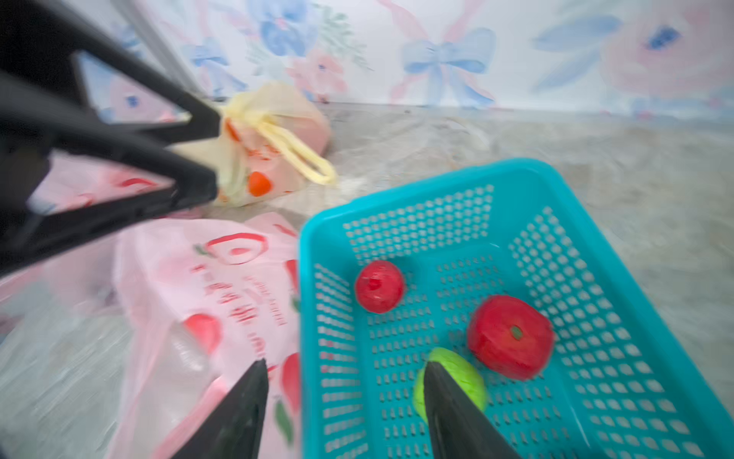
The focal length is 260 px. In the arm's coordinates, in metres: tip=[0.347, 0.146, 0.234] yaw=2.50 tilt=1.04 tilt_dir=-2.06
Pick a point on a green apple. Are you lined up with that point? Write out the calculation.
Green apple: at (465, 376)
Where the gripper would land if lowered straight down: (404, 392)
Error right in the picture: about 0.061 m
Error up in the picture: about 0.010 m
Picture right, in the arm's axes = (cos(yaw), sin(yaw)) = (cos(2.50), sin(2.50)) = (-0.801, 0.598)
Picture up, in the arm's axes = (-sin(yaw), cos(yaw)) = (-0.598, -0.801)
Move = error right * picture right + error up * picture up = 0.061 * (-0.801, 0.598) + 0.010 * (-0.598, -0.801) = (-0.055, 0.028) m
Goal = tip + move = (0.347, 0.146) + (-0.055, 0.028) = (0.292, 0.174) m
Length of the move = sqrt((-0.055)^2 + 0.028^2) = 0.062 m
Lined up (within 0.02 m)? 0.062 >= 0.02, so no
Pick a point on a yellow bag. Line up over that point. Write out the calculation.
Yellow bag: at (274, 146)
Where the gripper would land if lowered straight down: (404, 392)
Error right in the picture: about -0.151 m
Error up in the picture: about 0.286 m
Picture right, in the arm's axes = (cos(yaw), sin(yaw)) = (cos(2.50), sin(2.50)) = (-0.801, 0.598)
Picture up, in the arm's axes = (-sin(yaw), cos(yaw)) = (-0.598, -0.801)
Move = error right * picture right + error up * picture up = -0.151 * (-0.801, 0.598) + 0.286 * (-0.598, -0.801) = (-0.050, -0.319) m
Goal = tip + move = (0.347, 0.146) + (-0.050, -0.319) = (0.297, -0.173) m
Length of the move = sqrt((-0.050)^2 + (-0.319)^2) = 0.323 m
Lined up already (within 0.02 m)? 0.323 >= 0.02, so no
